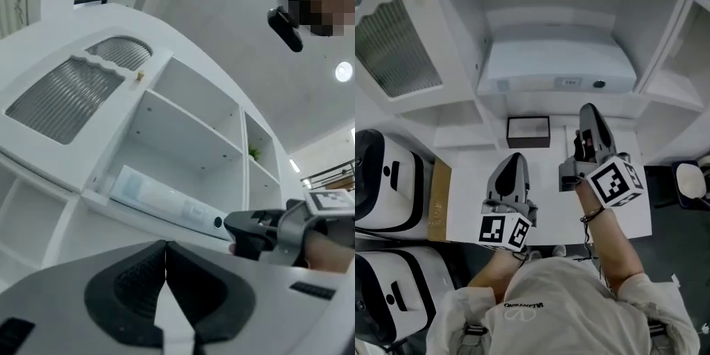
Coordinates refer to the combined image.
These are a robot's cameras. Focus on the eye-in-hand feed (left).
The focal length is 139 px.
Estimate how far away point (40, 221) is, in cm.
32.3
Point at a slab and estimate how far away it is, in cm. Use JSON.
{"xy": [162, 198], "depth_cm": 24.8}
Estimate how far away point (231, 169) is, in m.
0.475
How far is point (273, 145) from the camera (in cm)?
63.8
